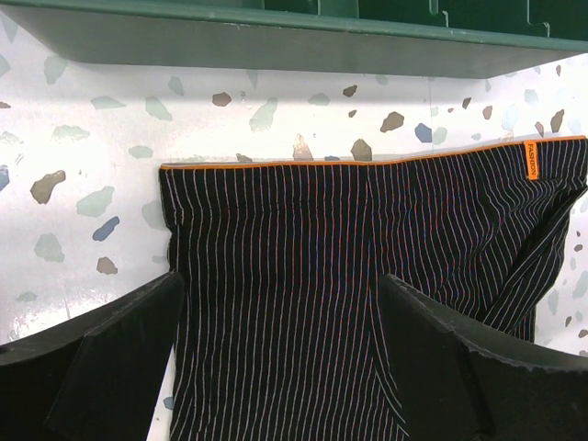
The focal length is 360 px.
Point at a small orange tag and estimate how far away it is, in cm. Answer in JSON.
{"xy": [529, 144], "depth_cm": 26.2}
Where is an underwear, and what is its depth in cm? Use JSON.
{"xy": [282, 247], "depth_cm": 21.5}
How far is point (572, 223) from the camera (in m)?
0.299
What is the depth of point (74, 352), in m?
0.075
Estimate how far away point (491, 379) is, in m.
0.064
